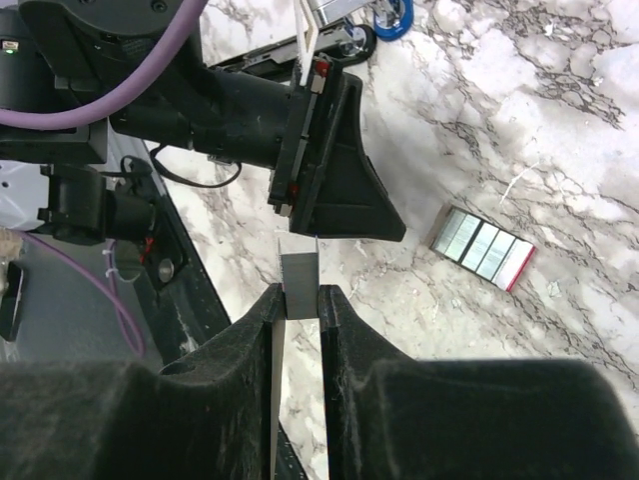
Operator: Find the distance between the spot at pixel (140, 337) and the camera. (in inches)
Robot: 20.4 inches.
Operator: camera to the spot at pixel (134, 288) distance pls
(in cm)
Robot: 54.8 centimeters.
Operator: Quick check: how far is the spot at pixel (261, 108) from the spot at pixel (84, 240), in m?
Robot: 0.323 meters.
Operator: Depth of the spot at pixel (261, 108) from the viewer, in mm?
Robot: 237 millimeters.
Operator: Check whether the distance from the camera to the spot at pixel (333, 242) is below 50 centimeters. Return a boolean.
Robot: True
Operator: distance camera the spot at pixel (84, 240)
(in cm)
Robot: 44.5 centimeters.
